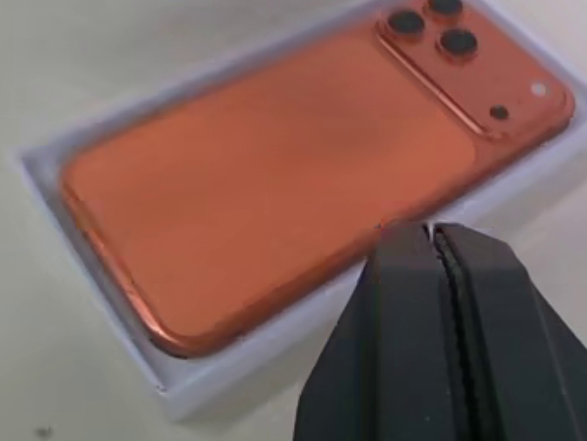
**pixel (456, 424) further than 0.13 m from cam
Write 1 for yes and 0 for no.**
0

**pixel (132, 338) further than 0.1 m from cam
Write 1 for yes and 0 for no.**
1

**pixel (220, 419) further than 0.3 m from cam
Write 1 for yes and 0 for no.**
0

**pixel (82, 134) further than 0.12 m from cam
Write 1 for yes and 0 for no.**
1

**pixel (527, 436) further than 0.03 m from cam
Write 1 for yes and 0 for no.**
1

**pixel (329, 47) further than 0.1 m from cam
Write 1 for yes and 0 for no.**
1

